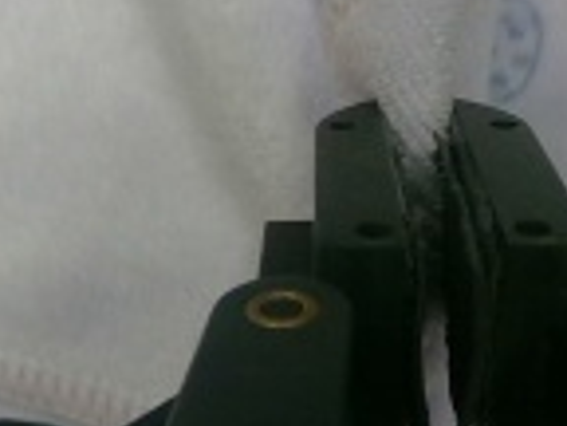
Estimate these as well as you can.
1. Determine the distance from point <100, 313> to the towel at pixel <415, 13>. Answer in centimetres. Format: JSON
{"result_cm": 6.4}
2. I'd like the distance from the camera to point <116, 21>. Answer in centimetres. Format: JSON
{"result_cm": 14.7}
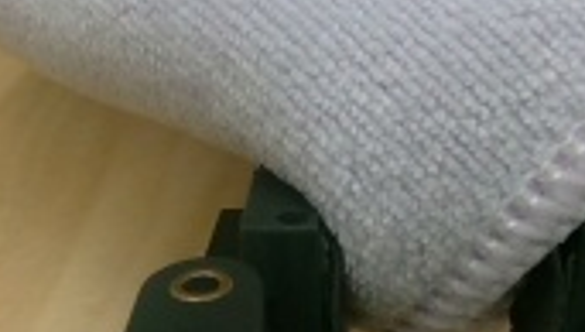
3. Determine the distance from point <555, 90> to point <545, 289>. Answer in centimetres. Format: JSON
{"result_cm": 2.2}
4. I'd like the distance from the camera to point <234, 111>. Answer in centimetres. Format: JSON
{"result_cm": 9.3}
